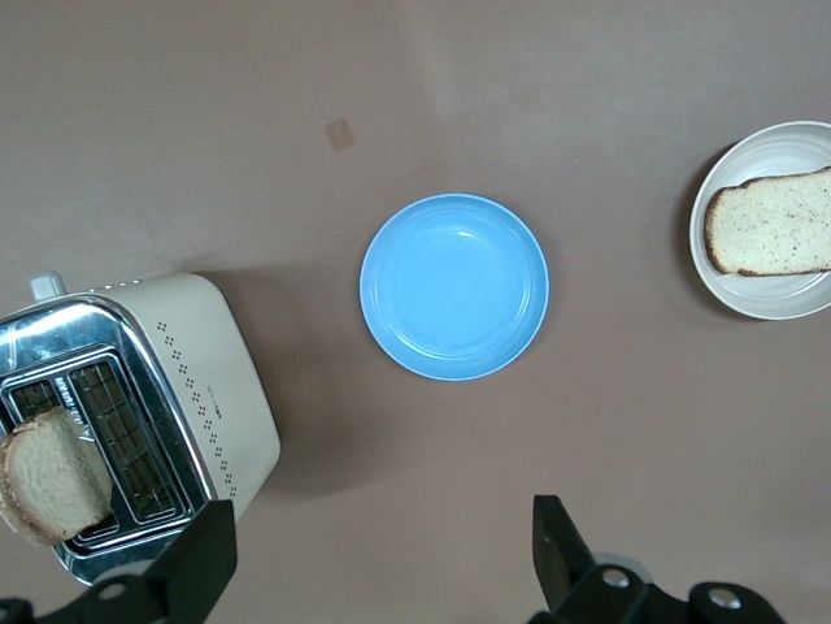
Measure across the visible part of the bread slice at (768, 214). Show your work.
Actual size ≈ 9.9 cm
Edge pixels: (768, 177), (768, 274)
Size in the image = 274 − 177 = 97 px
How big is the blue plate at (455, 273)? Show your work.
Actual size ≈ 19.9 cm
Edge pixels: (360, 287), (548, 287)
Size in the image = 548 − 360 = 188 px
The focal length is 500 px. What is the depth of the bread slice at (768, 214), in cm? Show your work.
Depth = focal length × actual size / size in the image = 500 × 9.9 / 97 = 51.0 cm
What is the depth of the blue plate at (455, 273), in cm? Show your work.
Depth = focal length × actual size / size in the image = 500 × 19.9 / 188 = 52.9 cm
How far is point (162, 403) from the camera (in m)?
0.397
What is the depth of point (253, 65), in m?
0.517
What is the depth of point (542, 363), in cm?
56.6
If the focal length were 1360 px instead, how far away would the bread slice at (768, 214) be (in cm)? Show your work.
Depth = focal length × actual size / size in the image = 1360 × 9.9 / 97 = 138.8 cm
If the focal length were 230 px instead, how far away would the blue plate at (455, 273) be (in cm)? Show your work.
Depth = focal length × actual size / size in the image = 230 × 19.9 / 188 = 24.3 cm
